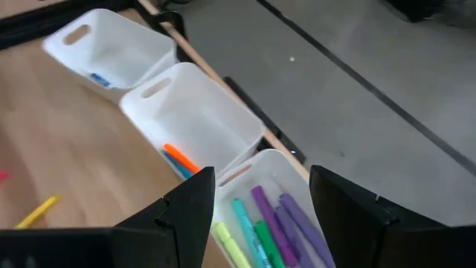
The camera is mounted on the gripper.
With x increasing toward the image's left edge, which of the blue marker located at (255, 246) or the yellow marker located at (42, 208) has the larger x?
1: the yellow marker
2: the blue marker
1: the yellow marker
When the orange marker located at (175, 153) is pulled away from the yellow marker located at (42, 208), which side of the orange marker located at (175, 153) goes last, right or left?
1: left
2: right
1: left
If a pointer landed on the orange marker located at (175, 153) when it was meant for the blue marker located at (255, 246), which direction would correct it, left or right?
1: left
2: right
2: right
